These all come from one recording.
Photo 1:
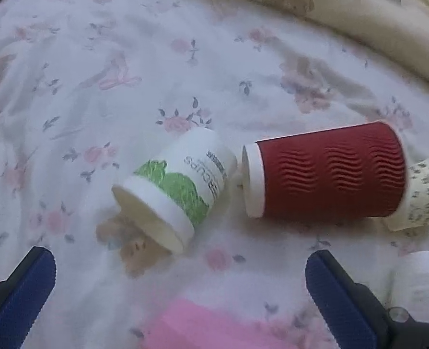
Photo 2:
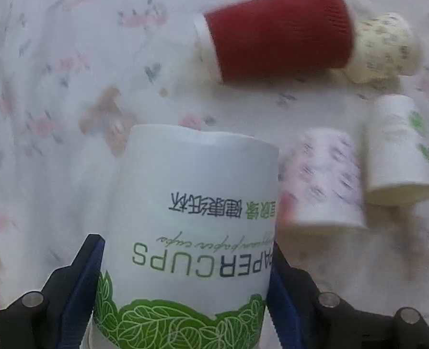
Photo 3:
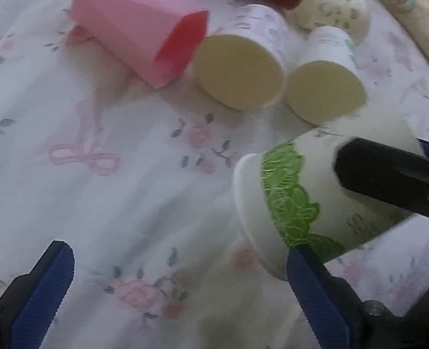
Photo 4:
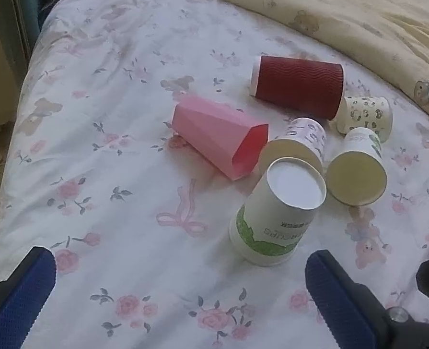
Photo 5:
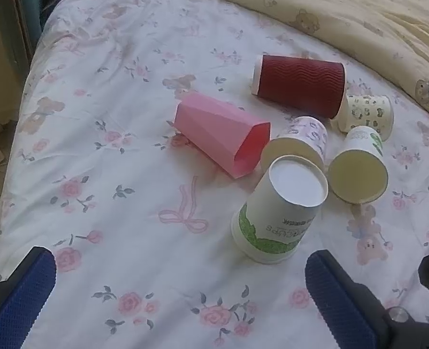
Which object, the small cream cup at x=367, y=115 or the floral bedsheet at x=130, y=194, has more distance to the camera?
The small cream cup.

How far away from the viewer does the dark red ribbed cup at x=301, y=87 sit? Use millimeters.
Around 374 mm.

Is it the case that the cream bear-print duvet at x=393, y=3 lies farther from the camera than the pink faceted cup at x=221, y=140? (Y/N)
Y.

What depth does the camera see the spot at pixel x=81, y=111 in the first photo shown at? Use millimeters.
Around 275 mm.

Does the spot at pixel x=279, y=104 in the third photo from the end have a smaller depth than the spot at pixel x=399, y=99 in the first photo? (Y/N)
Y.

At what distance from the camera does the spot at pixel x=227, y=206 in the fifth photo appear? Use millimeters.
Around 296 mm.

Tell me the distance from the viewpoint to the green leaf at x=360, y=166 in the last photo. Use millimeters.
Around 289 mm.

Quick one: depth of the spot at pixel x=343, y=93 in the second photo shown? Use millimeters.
Around 261 mm.

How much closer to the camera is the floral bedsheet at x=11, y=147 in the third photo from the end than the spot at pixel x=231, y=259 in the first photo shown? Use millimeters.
75 mm.

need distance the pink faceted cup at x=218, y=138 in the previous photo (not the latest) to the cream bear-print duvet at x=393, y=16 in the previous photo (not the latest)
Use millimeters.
Around 728 mm.

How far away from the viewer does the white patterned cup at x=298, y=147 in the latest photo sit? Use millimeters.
Around 282 mm.

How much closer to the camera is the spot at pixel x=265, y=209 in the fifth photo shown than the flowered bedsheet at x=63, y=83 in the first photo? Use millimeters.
56 mm.

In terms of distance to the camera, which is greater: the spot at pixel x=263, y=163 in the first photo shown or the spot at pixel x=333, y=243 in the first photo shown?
The spot at pixel x=333, y=243 in the first photo shown.

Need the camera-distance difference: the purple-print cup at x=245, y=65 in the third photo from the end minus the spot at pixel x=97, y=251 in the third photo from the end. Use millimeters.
Around 28 mm.

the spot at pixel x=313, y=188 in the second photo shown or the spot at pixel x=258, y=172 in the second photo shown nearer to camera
The spot at pixel x=258, y=172 in the second photo shown.

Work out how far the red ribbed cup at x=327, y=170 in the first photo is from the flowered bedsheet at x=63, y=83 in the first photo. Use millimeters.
Around 277 mm.

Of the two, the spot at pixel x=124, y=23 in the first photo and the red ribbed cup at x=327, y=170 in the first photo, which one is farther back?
The spot at pixel x=124, y=23 in the first photo.

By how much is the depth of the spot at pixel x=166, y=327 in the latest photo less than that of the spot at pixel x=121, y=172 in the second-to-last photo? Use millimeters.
89 mm.

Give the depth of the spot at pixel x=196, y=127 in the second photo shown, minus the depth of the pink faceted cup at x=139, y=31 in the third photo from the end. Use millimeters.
88 mm.

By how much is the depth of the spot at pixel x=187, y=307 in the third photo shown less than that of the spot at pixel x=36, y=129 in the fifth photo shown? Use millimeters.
119 mm.

